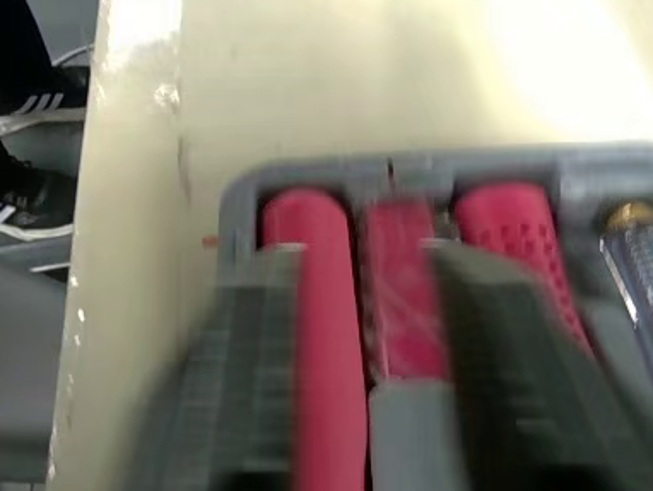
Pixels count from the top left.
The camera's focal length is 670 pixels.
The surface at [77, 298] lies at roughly 0.168 m from the camera.
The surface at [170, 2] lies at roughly 0.228 m from the camera.
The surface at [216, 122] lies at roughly 0.196 m from the camera.
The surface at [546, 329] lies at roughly 0.071 m from the camera.
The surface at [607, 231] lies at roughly 0.157 m from the camera.
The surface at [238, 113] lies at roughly 0.197 m from the camera.
